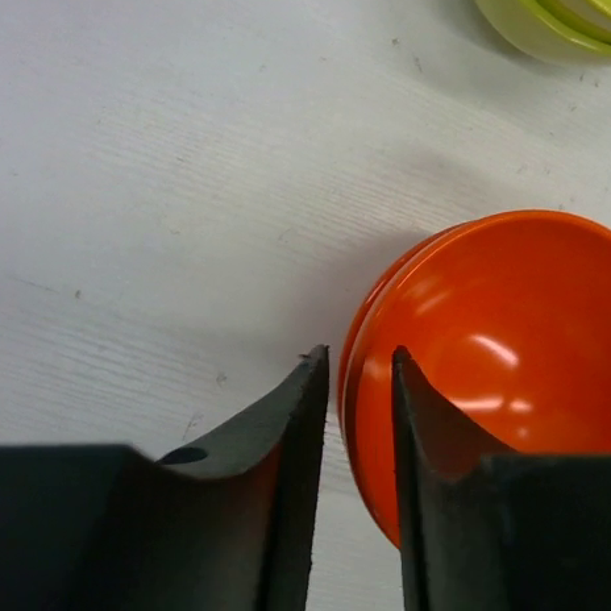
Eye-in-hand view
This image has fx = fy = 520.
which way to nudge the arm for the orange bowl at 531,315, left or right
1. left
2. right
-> 2
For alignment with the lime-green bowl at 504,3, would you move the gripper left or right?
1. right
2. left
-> 1
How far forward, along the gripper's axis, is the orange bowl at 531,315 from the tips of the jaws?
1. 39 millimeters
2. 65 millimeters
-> 1
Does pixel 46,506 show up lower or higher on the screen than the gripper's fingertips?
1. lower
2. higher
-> 1
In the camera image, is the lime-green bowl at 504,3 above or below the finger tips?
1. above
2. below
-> 1
